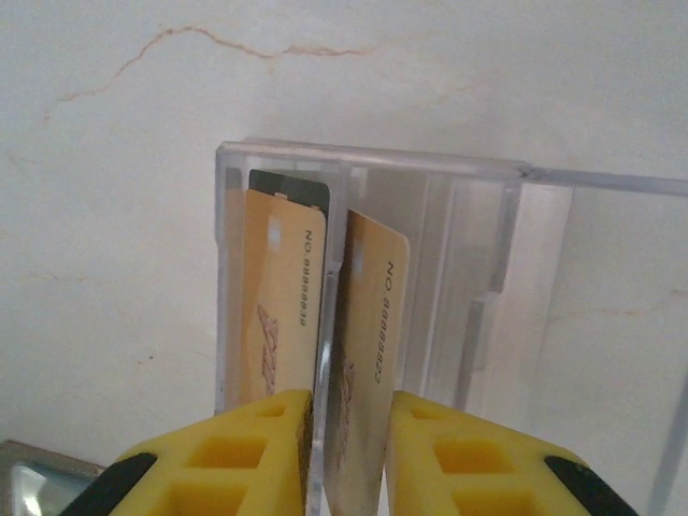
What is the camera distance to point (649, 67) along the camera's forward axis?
114 mm

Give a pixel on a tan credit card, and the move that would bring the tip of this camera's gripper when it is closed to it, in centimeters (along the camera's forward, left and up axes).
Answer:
(371, 343), offset (-0.9, -0.5, 1.6)

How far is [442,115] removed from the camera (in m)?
0.13

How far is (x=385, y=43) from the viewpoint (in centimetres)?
12.9

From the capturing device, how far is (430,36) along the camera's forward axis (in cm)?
12.5

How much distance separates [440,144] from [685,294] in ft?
0.28

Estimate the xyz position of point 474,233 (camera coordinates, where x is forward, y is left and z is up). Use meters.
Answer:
(0.134, -0.042, 0.008)

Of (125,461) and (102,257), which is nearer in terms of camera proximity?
(125,461)

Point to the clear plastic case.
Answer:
(473, 247)

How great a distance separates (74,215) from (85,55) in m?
0.06

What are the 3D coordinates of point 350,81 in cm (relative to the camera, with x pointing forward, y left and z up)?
(13.3, -0.3, 5.6)

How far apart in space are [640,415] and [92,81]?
0.22 m

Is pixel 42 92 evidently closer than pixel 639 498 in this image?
No

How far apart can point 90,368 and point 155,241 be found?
0.231 feet

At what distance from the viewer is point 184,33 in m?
0.14

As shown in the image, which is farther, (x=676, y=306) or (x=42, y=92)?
(x=42, y=92)

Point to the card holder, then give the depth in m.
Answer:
(430, 269), 0.139 m

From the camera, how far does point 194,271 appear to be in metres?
0.16

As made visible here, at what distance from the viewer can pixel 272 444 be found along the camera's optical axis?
6.7cm

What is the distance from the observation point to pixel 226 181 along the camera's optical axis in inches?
5.92

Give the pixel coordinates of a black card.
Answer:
(290, 185)
